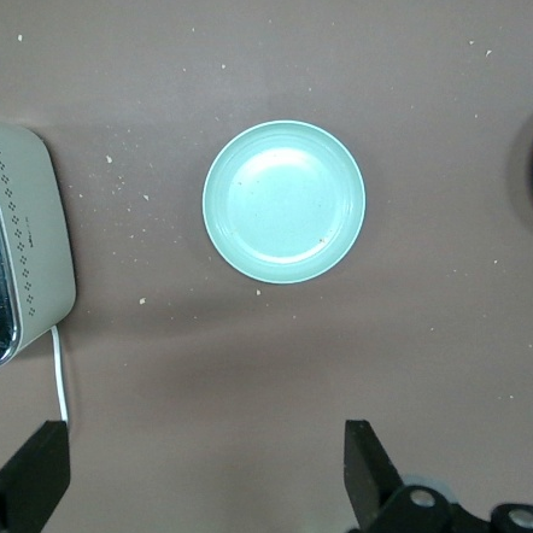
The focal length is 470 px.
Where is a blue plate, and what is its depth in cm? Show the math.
Position in the image: (283, 199)
Endpoints: (203, 201), (364, 201)
Apparent span = 364 - 203 = 161 px
Physical span ~ 19.8 cm
Distance = focal length * physical span / apparent span = 470 * 19.8 / 161 = 57.8 cm
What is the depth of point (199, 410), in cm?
63.3
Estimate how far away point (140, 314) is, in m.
0.61
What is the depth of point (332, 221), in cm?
58.7
